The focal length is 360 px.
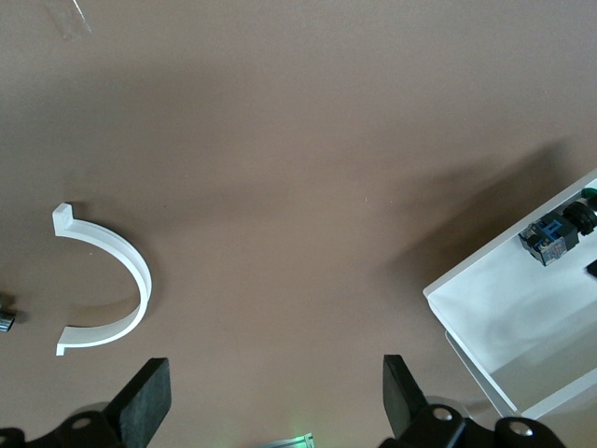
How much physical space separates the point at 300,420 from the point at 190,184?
0.437 m

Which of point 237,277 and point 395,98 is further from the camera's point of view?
point 237,277

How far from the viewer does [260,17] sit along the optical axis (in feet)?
1.003

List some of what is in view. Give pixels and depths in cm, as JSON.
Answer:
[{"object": "drawer", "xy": [485, 299], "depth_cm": 48.8}]

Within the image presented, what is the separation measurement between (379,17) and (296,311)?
342 mm

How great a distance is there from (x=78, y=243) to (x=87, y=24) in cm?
21.2

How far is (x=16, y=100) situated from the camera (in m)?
0.309

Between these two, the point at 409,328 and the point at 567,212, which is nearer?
the point at 567,212

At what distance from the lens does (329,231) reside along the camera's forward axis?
420mm

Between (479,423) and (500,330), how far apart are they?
30.0 cm

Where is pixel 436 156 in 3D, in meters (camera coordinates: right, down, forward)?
(0.147, -0.078, 0.394)

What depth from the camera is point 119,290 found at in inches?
16.44

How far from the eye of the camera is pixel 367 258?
447 mm

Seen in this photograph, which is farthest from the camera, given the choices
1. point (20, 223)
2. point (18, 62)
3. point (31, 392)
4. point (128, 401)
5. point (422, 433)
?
point (31, 392)

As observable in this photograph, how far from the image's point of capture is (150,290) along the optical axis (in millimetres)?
418

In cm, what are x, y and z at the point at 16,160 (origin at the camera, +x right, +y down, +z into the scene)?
(-26.4, -6.3, 33.2)

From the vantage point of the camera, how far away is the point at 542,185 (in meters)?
0.433

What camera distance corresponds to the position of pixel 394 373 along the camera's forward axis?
13.1 centimetres
